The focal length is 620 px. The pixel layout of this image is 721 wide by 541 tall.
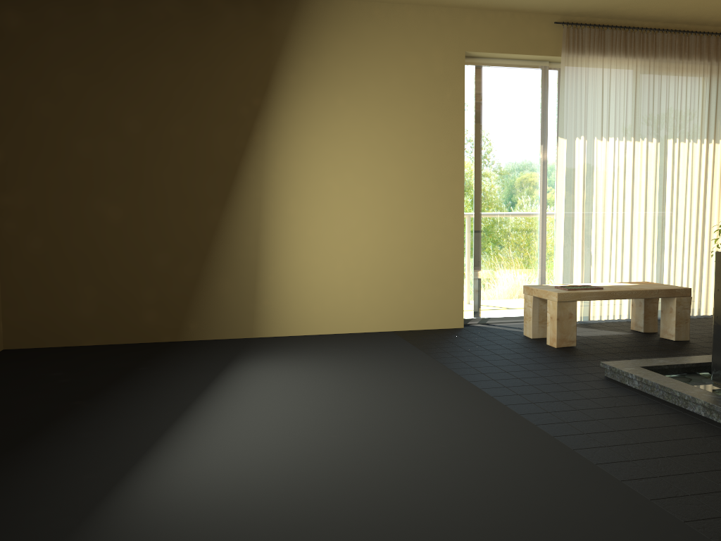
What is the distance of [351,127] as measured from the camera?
197 inches

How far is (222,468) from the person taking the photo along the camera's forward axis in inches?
92.8

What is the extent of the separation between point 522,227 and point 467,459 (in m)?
3.48

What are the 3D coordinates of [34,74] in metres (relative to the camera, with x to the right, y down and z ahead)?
(-2.34, -1.34, 4.48)

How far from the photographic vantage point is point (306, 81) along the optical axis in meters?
4.90

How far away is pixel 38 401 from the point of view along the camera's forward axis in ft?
10.6

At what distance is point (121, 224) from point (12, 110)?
1.08 meters

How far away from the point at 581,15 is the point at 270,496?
16.0 ft

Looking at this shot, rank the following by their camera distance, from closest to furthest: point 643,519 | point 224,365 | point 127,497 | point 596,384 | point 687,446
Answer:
point 643,519 → point 127,497 → point 687,446 → point 596,384 → point 224,365

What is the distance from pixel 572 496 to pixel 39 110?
4.29m

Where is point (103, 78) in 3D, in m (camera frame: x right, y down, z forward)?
(-1.89, -1.34, 4.58)

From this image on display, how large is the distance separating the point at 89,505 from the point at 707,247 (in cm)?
562

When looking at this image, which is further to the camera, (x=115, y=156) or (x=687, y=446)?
(x=115, y=156)

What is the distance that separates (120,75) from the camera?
15.1 ft

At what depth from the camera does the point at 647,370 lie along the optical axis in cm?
350

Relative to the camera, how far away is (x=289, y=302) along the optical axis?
4992 millimetres

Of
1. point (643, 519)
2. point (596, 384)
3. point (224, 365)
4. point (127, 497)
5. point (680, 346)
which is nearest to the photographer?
point (643, 519)

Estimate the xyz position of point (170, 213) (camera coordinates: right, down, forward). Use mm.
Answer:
(-1448, -359, 4748)

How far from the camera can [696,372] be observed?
3717 millimetres

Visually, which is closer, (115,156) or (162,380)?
(162,380)

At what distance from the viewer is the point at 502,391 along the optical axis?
133 inches

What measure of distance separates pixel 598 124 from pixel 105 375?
4.40 meters
